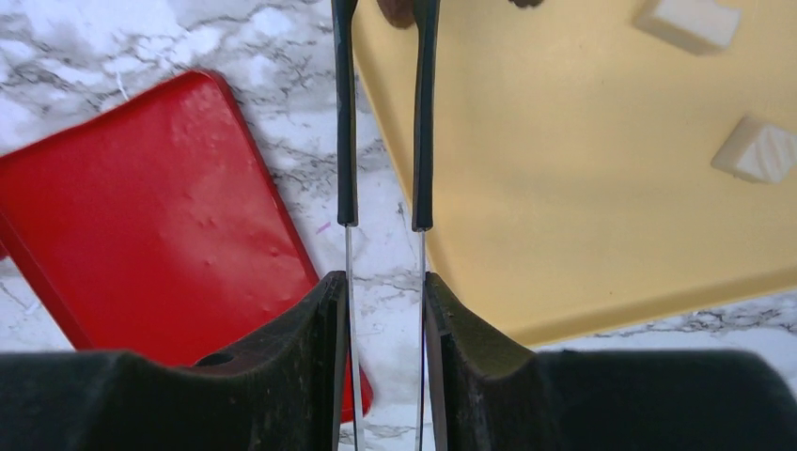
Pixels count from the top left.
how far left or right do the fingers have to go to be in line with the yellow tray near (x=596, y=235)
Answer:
Something like 117 millimeters right.
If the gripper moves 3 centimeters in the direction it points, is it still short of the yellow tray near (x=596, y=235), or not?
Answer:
Yes
